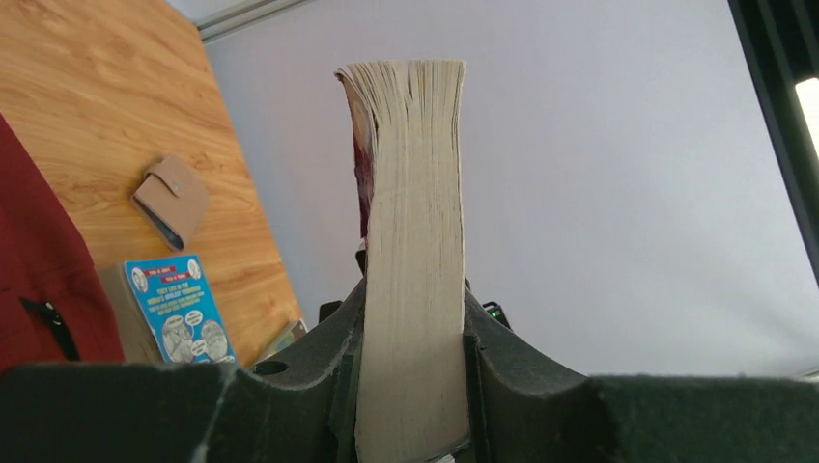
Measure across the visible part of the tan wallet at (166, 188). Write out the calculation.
True span ≈ 8.1 cm
Opposite edges: (149, 167), (197, 227)
Span in the image = √((197 − 149)² + (227 − 167)²) = 77 px
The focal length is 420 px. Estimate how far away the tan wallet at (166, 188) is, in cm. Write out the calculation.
Distance from the camera = focal length × true span ÷ span in the image = 420 × 8.1 ÷ 77 = 44.2 cm
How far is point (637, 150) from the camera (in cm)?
76.0
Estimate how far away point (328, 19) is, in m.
0.776
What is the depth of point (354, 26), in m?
0.775
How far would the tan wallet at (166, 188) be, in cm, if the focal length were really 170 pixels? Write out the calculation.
Distance from the camera = focal length × true span ÷ span in the image = 170 × 8.1 ÷ 77 = 17.9 cm
